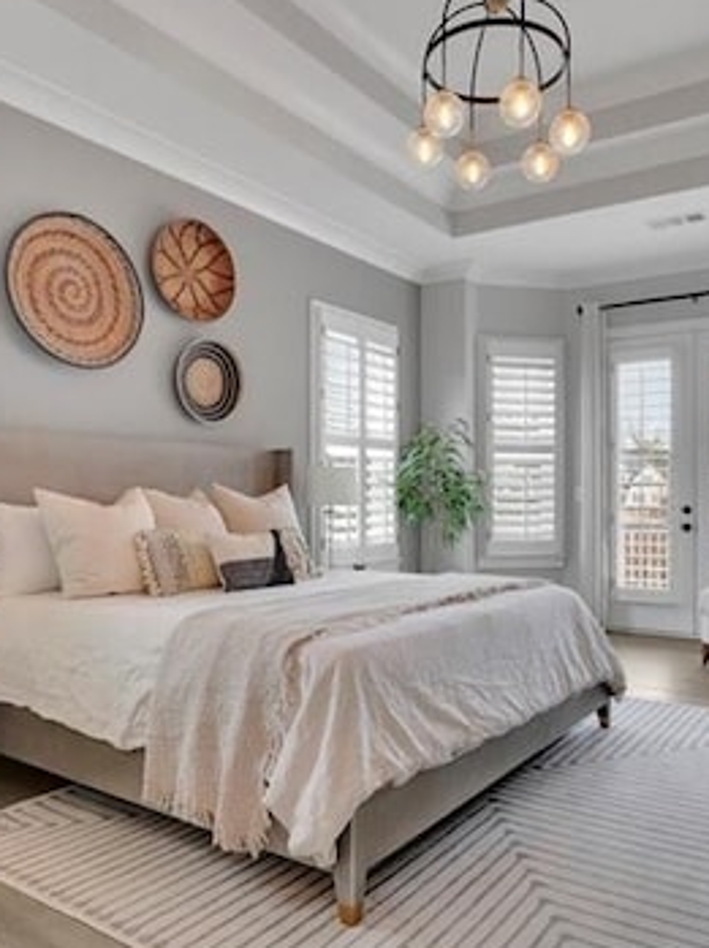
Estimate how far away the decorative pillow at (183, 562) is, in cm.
333.8
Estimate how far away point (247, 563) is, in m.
3.530
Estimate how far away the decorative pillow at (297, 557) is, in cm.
385.5
